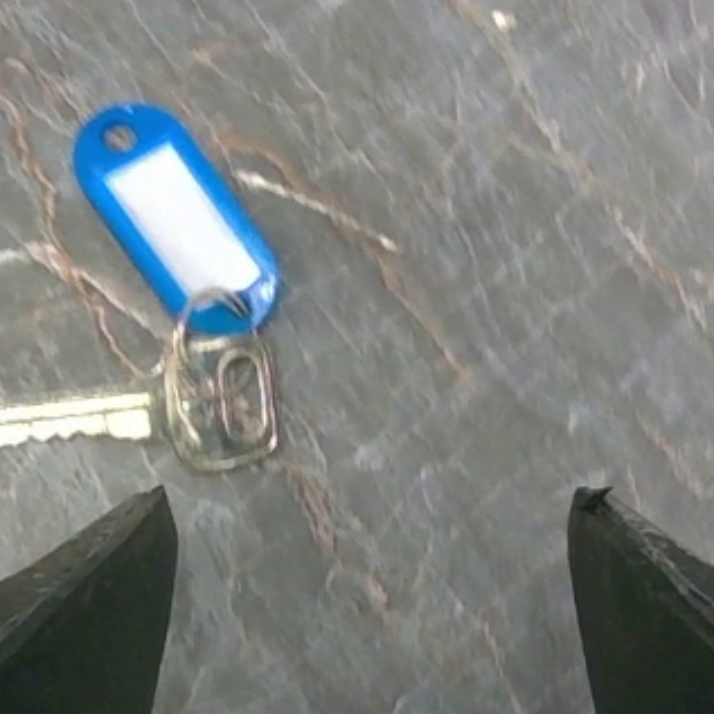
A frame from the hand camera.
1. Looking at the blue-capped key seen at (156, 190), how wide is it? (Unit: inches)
0.8 inches.
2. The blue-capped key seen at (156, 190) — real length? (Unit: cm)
4.9 centimetres.
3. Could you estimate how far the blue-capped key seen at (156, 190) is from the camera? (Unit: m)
0.173 metres.
